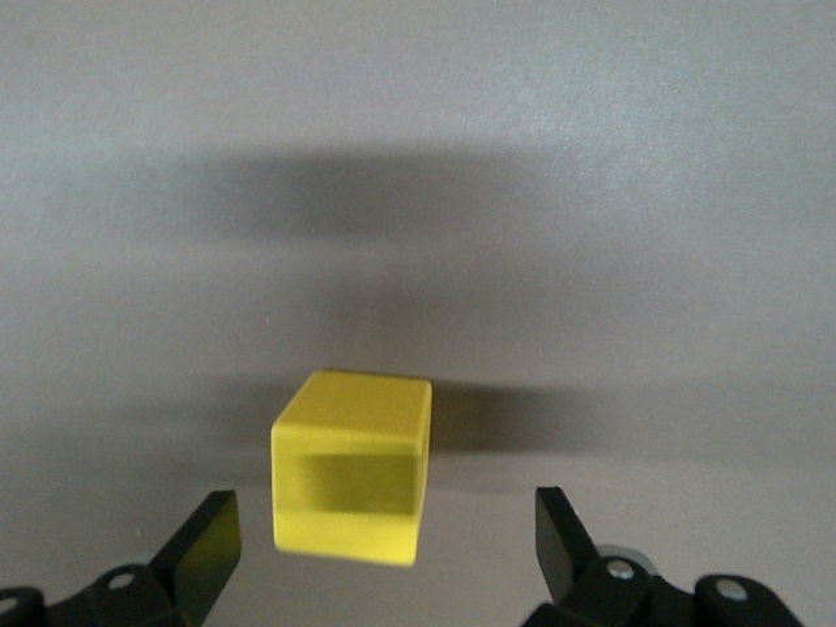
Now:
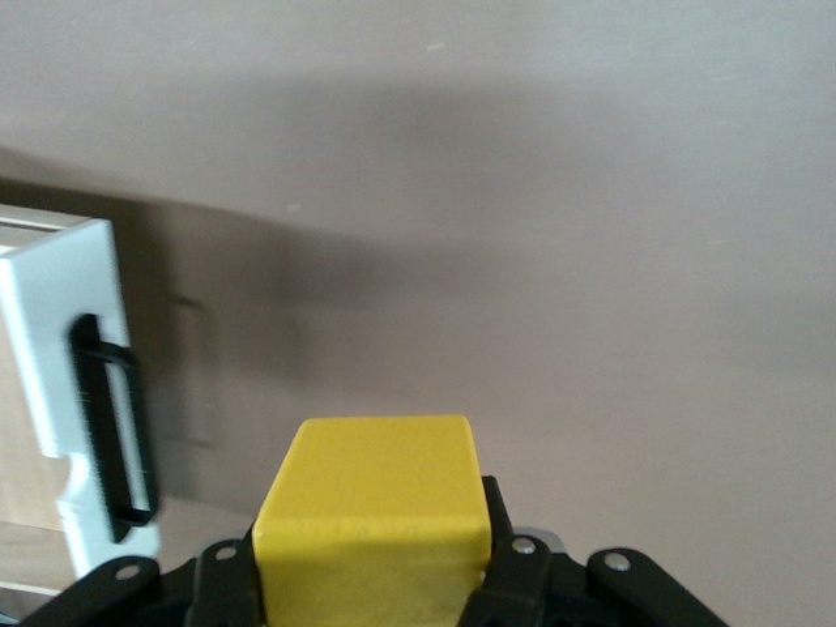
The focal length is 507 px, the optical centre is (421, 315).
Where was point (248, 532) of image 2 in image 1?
on the gripper
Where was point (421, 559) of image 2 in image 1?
moved
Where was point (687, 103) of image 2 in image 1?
[238, 355]
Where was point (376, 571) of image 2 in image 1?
moved
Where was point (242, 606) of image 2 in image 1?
on the gripper
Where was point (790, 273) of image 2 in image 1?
[445, 555]
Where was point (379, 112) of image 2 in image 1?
out of view
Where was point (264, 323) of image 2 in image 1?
out of view
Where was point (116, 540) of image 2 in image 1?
out of view
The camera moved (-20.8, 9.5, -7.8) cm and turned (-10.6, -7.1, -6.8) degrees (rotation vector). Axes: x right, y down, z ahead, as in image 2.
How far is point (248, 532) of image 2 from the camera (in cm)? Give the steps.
In image 1: it moves with the camera, so can't triangulate
Depth: about 12.3 cm
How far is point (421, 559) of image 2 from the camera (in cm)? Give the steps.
In image 1: it moved, so can't triangulate
Depth: about 10.7 cm
